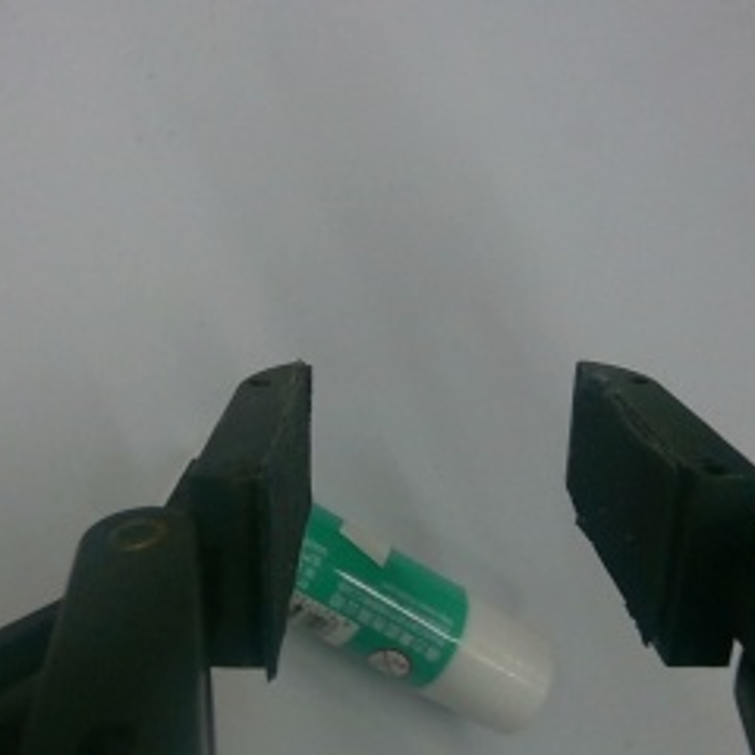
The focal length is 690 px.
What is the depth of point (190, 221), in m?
0.169
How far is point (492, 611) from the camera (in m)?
0.158
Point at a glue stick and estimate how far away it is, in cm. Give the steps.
Pixel: (379, 605)
Endpoints: (388, 674), (443, 579)
Size in the image = √((443 - 388)² + (674 - 579)²) = 110 px
Actual size ≈ 2.4 cm
Distance = focal length × actual size / size in the image = 690 × 2.4 / 110 = 15.1 cm
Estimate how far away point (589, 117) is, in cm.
21.1
